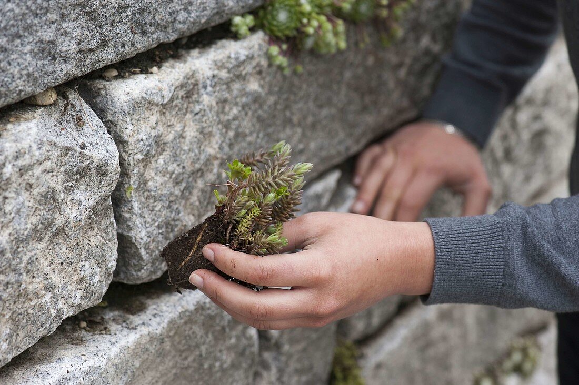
I need the width of the plant rosette @ (243,213).
Approximately 2.3 inches.
Looking at the ribbed cuff @ (467,260), how wide is it?
Approximately 2.5 inches.
Could you work out the distance between the ribbed cuff @ (467,260) and the plant rosette @ (243,213)?
Approximately 6.6 inches.
From the image, estimate how long the plant rosette @ (243,213) really is.
Approximately 5.0 inches.
